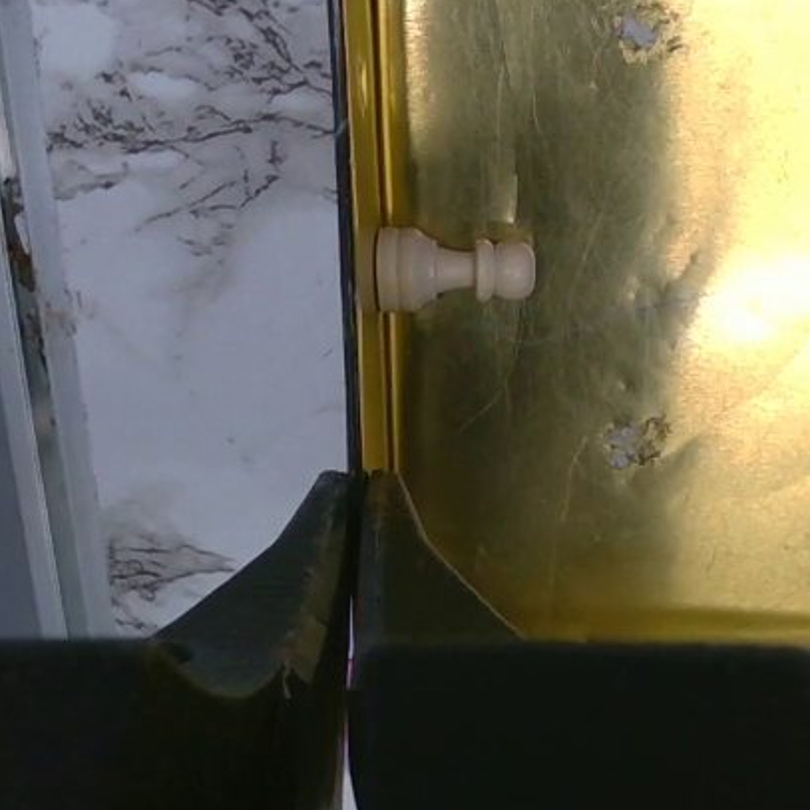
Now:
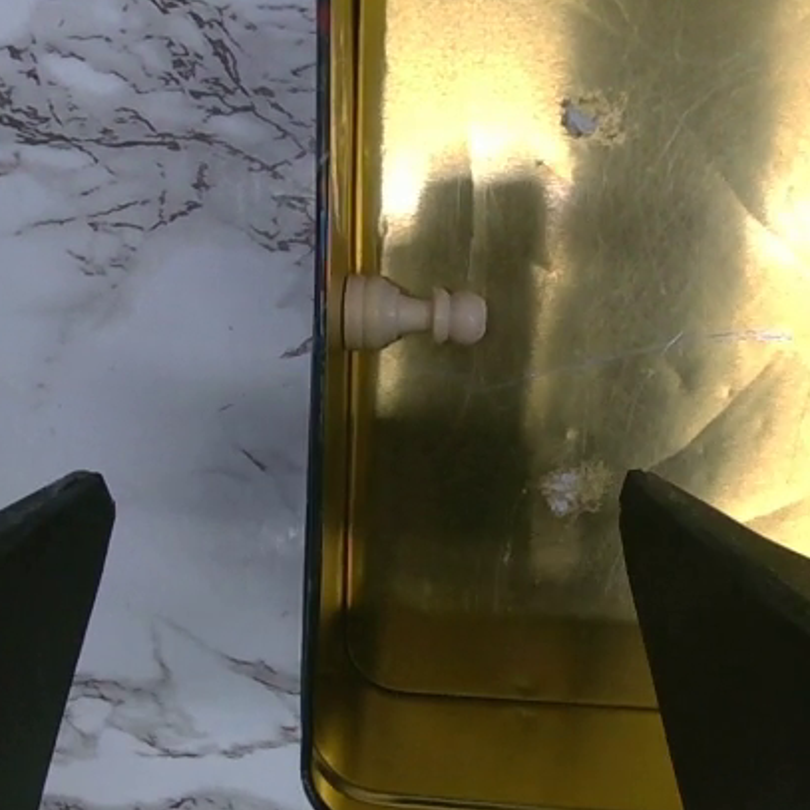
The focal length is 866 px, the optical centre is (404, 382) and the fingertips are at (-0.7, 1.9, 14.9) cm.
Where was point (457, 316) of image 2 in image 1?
[502, 271]
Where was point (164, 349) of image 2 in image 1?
[269, 309]
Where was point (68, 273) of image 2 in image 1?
[182, 257]
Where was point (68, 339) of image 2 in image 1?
[191, 313]
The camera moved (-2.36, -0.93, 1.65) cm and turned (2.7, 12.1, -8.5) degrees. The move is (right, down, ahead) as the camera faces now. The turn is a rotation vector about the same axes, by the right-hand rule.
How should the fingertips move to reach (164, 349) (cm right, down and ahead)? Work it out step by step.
Match in image 1: (269, 309)
Lens distortion: small
Without the rotation = (269, 309) rotated by (-2.7, -12.1, 8.5) degrees = (84, 313)
Shift in x = 84 − 164 = -80 px
Pixels from centre = 84 − 404 = -320 px
Depth = (focal length × move right − pixels from centre × move ahead) ÷ shift = (866 × (-2.36) − (-320) × 1.65) ÷ (-80) = (-2043.76 − (-528)) ÷ (-80) = -1515.76 ÷ (-80) = 18.9 cm
Right of the camera = (x − centre x) × depth ÷ focal length = (164 − 404) × 18.9 ÷ 866 = -5.2 cm
Down from the camera = (y − centre y) × depth ÷ focal length = (349 − 382) × 18.9 ÷ 866 = -0.7 cm
Offset = (right, down, depth) − fingertips = (-5.2, -0.7, 18.9) − (-0.7, 1.9, 14.9) = (-4.5, -2.6, 4.0) cm
Between the fingers? no
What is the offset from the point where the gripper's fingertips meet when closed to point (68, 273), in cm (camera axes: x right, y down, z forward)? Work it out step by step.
Match in image 1: (182, 257)
Lens distortion: small
Without the rotation = (182, 257) rotated by (-2.7, -12.1, 8.5) degrees = (-4, 242)
Shift in x = -4 − 68 = -72 px
Pixels from centre = -4 − 404 = -408 px
Depth = (focal length × move right − pixels from centre × move ahead) ÷ shift = (866 × (-2.36) − (-408) × 1.65) ÷ (-72) = (-2043.76 − (-673.2)) ÷ (-72) = -1370.56 ÷ (-72) = 19.0 cm
Right of the camera = (x − centre x) × depth ÷ focal length = (68 − 404) × 19.0 ÷ 866 = -7.4 cm
Down from the camera = (y − centre y) × depth ÷ focal length = (273 − 382) × 19.0 ÷ 866 = -2.4 cm
Offset = (right, down, depth) − fingertips = (-7.4, -2.4, 19.0) − (-0.7, 1.9, 14.9) = (-6.7, -4.3, 4.1) cm
Between the fingers? no
